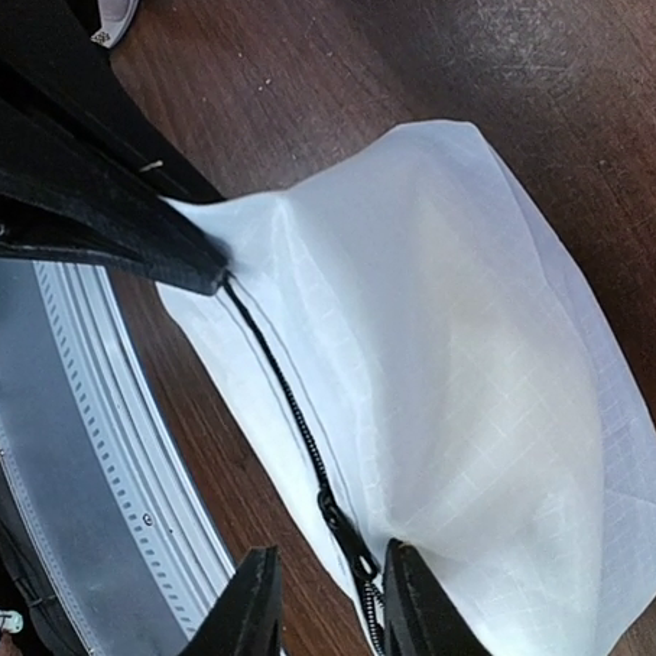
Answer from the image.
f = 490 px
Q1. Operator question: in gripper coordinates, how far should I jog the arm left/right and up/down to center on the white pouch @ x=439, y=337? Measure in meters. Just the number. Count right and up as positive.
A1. [0.019, 0.047]

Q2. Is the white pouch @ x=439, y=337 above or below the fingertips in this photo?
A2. above

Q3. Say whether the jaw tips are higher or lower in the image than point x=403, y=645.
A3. higher

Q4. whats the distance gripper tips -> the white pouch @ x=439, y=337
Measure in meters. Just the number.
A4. 0.053

